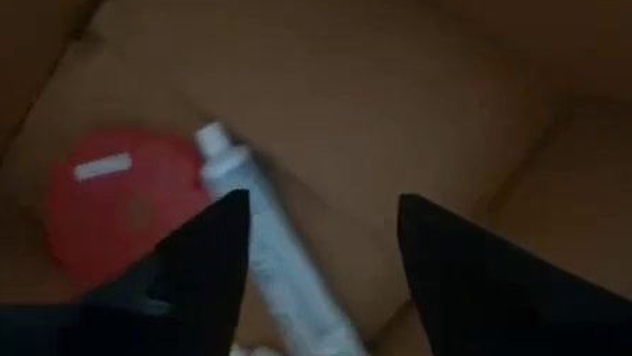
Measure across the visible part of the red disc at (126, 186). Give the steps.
True span: about 12.0 cm
Edge pixels: (52, 247), (186, 139)
Span in pixels = sqrt((186 - 52)^2 + (247 - 139)^2) = 172 px
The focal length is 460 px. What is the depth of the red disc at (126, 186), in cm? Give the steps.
Depth = focal length * true span / span in pixels = 460 * 12.0 / 172 = 32.1 cm
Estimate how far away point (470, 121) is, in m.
0.30
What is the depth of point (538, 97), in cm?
30.1
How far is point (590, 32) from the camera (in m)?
0.20
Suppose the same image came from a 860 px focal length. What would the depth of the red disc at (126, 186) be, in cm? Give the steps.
Depth = focal length * true span / span in pixels = 860 * 12.0 / 172 = 60.0 cm
